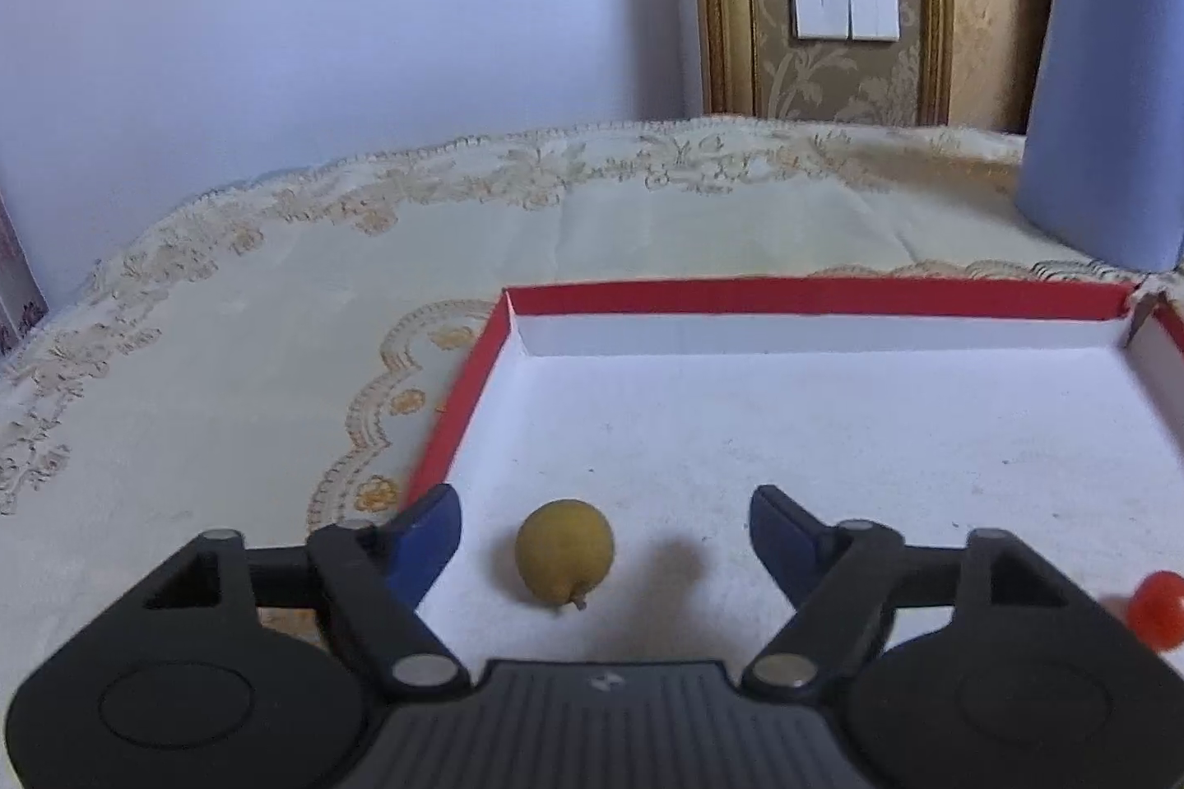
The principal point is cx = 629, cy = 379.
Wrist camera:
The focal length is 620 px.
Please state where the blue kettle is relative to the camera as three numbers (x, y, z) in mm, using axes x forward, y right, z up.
(274, 319, 107)
